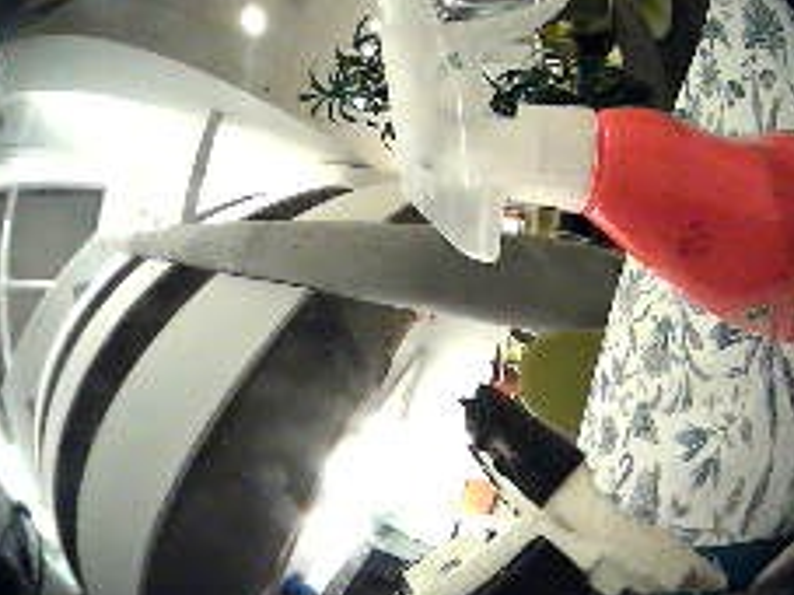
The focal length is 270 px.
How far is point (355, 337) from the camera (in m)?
2.63
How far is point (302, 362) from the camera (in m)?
2.05
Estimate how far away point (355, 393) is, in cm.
282.8
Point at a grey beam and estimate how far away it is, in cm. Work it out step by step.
Pixel: (341, 253)
Edges: (368, 300), (375, 223)
Size in pixels = √((375 − 368)² + (300 − 223)²) = 77 px
Physical size ≈ 53.5 cm
Distance = focal length × physical size ÷ size in pixels = 270 × 53.5 ÷ 77 = 187.6 cm
